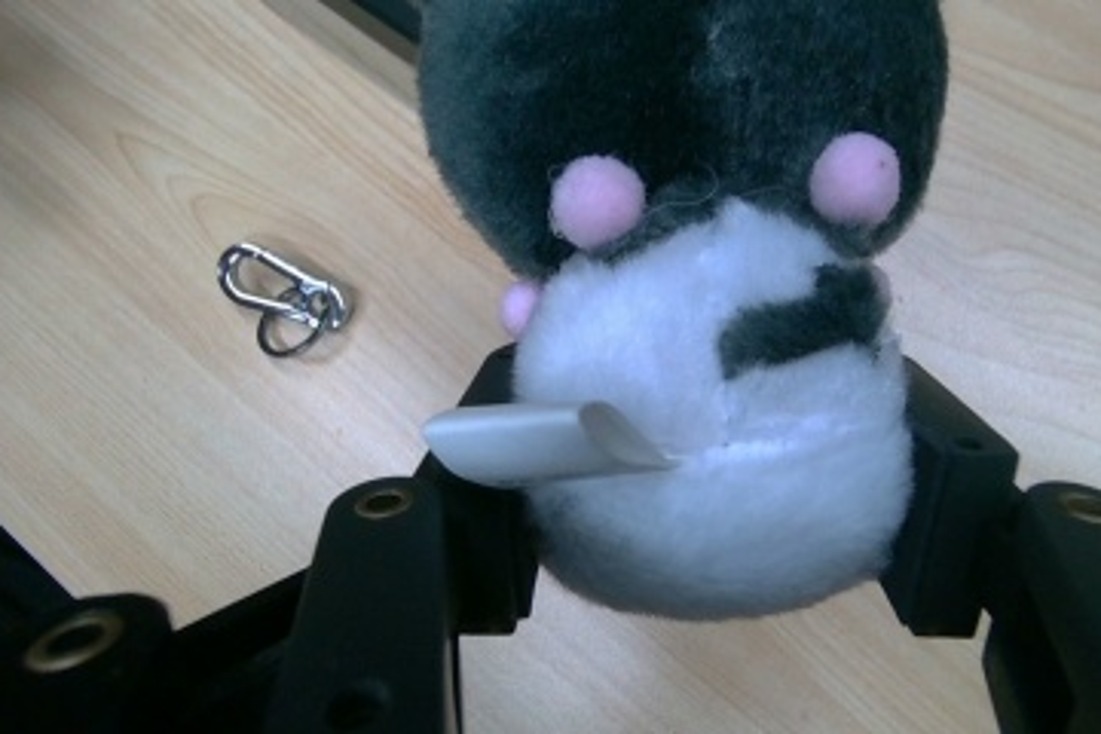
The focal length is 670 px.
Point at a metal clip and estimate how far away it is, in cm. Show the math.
Position in the image: (313, 304)
Edge pixels: (249, 242), (314, 338)
Span in pixels = sqrt((314 - 249)^2 + (338 - 242)^2) = 116 px
True span: about 4.0 cm
Distance = focal length * true span / span in pixels = 670 * 4.0 / 116 = 23.1 cm
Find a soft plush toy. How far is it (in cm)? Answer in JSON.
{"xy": [680, 145], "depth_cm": 6.7}
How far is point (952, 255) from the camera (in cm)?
22.2
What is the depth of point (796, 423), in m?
0.069
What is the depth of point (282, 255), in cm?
24.9
